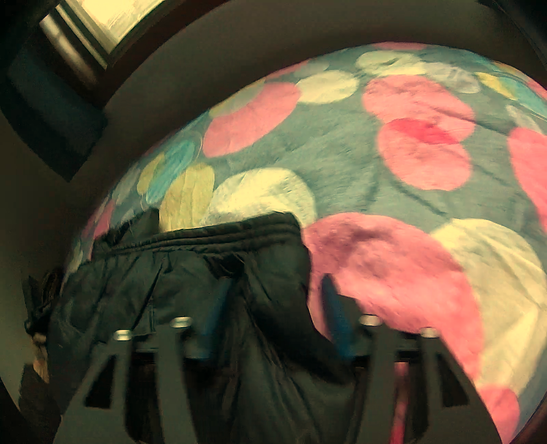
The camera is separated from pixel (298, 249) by 12.0cm.
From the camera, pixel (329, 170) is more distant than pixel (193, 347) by 8.7cm.
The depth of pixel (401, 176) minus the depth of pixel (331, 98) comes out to -7.4cm.
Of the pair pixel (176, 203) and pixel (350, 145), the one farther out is pixel (176, 203).
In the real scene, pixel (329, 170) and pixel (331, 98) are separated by 11.3cm, point to point.
